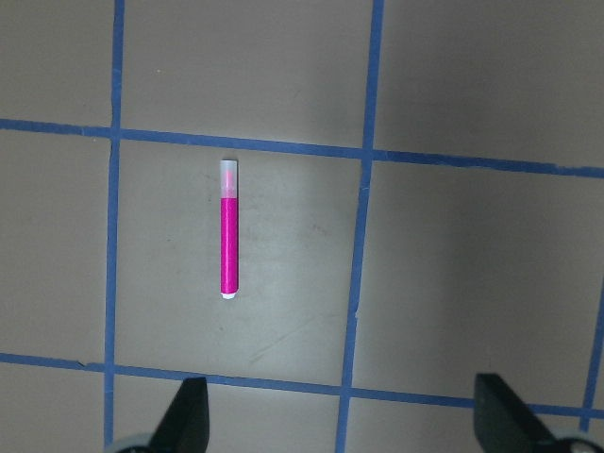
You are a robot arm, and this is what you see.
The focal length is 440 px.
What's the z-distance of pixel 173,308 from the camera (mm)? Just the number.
439

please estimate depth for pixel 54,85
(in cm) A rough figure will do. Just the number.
42

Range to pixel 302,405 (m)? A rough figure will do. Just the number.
0.45

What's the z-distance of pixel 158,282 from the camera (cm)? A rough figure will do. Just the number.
44

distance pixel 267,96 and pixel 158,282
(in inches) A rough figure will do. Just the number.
8

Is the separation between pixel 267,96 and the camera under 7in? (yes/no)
No.

